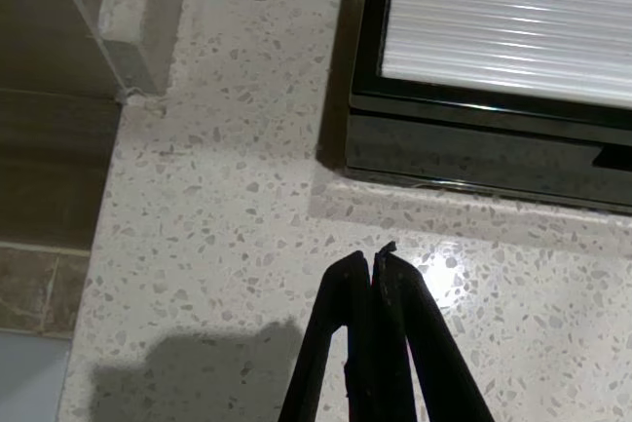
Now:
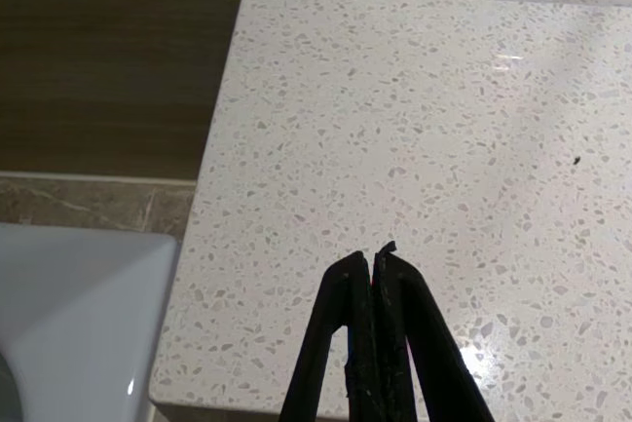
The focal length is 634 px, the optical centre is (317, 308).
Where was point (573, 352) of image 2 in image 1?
out of view
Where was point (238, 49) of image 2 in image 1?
[90, 311]
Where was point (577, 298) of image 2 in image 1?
out of view
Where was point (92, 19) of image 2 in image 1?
out of view
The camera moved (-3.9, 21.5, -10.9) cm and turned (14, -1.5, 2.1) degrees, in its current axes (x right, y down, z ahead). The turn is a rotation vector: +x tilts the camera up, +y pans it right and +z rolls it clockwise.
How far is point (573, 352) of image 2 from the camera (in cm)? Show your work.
Match in image 1: out of view, so can't triangulate
Depth by eye ≈ 26.9 cm
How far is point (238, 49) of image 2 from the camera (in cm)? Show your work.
Match in image 1: (90, 311)
Lens distortion: small
Without the rotation = (90, 311) rotated by (-14, 1.5, -2.1) degrees = (105, 477)
Shift in y = 477 − 49 = 428 px
Pixels from centre = 477 − 308 = 169 px
Depth = (focal length × move down − pixels from centre × move ahead) / shift = (634 × 21.5 − 169 × (-10.9)) / 428 = (13631 − (-1842.1)) / 428 = 15473.1 / 428 = 36.2 cm
